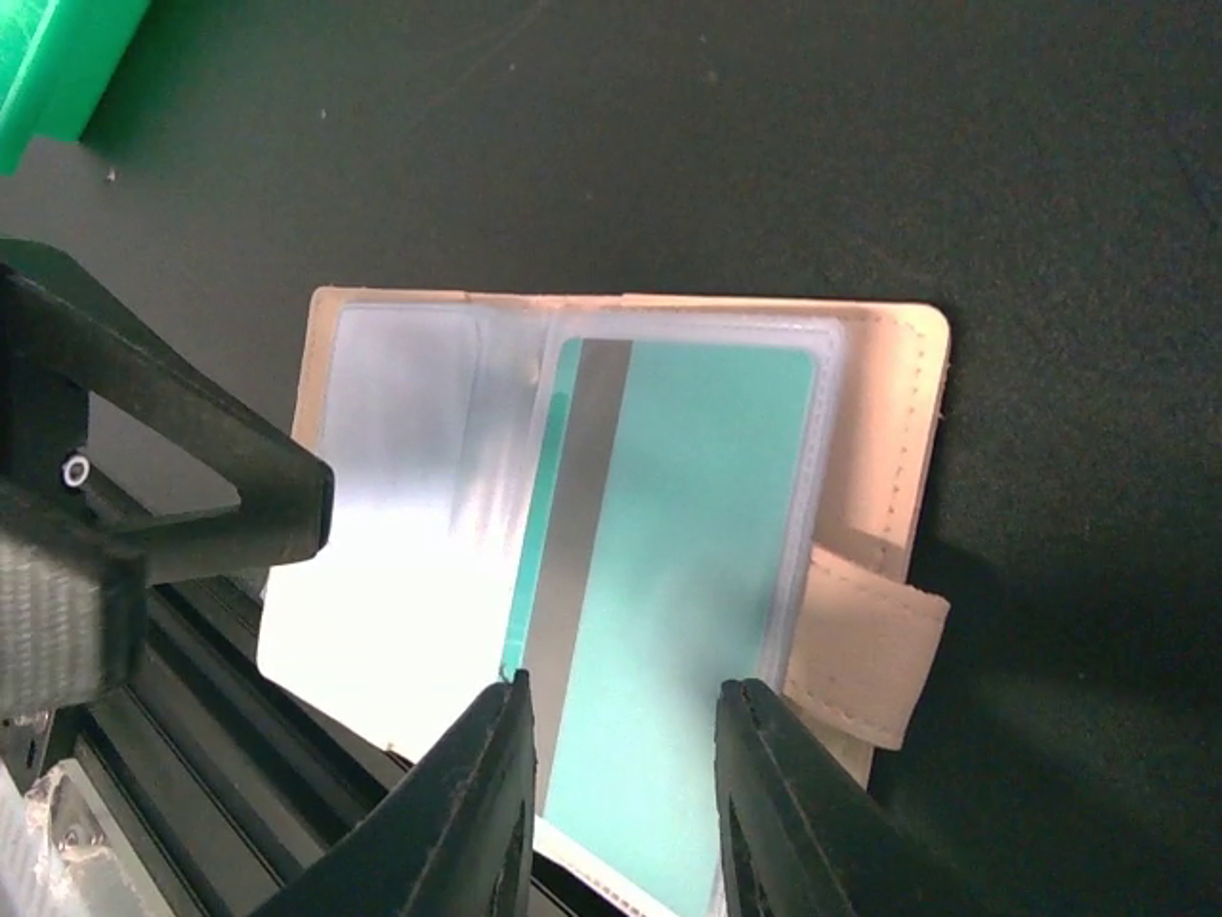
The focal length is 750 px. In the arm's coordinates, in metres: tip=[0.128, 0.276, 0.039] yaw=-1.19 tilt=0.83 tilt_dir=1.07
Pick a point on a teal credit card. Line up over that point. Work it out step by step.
Teal credit card: pixel (659, 524)
Where the gripper would land: (717, 694)
Error right in the picture ≈ -0.009 m
Error up in the picture ≈ 0.027 m
Picture right, in the arm's axes = (cos(yaw), sin(yaw)) = (cos(-1.19), sin(-1.19)) = (0.372, -0.928)
Picture up, in the arm's axes = (-sin(yaw), cos(yaw)) = (0.928, 0.372)
Move = error right * picture right + error up * picture up = -0.009 * (0.372, -0.928) + 0.027 * (0.928, 0.372) = (0.022, 0.018) m
Goal = tip + move = (0.128, 0.276) + (0.022, 0.018) = (0.150, 0.294) m
Length of the move = sqrt(0.022^2 + 0.018^2) = 0.028 m
Lined up already (within 0.02 m)? 0.028 >= 0.02, so no
